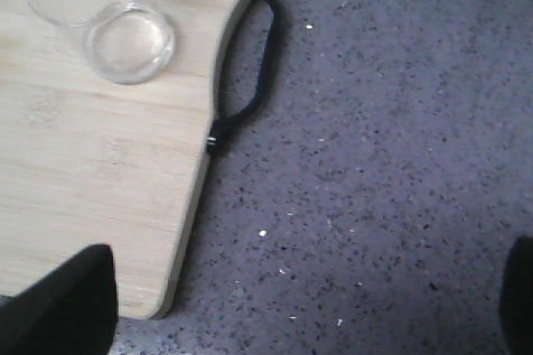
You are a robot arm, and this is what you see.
If this photo were mirrored side-to-side, on which side of centre would the cup be: left or right?
=> right
If the gripper must move away from the cup, should it shift right or left in this view?
=> right
